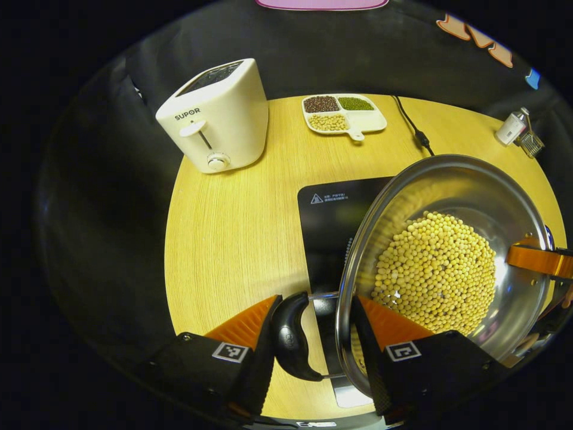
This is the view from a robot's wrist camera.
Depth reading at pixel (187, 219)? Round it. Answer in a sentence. The camera sees pixel (187, 219) at a depth of 11 inches.
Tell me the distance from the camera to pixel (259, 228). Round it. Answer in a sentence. The image puts pixel (259, 228) at a depth of 10 inches.
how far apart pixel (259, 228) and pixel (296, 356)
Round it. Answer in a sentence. From pixel (259, 228) to pixel (296, 356) it is 7 inches.
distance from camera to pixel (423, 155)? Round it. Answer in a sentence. From the viewpoint of this photo, pixel (423, 155) is 10 inches away.
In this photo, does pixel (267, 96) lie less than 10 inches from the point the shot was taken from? no
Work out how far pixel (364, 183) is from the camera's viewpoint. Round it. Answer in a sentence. The range from the camera to pixel (364, 183) is 8 inches.
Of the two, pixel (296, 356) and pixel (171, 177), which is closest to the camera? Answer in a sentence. Between pixel (171, 177) and pixel (296, 356), the nearer to the camera turns out to be pixel (296, 356).
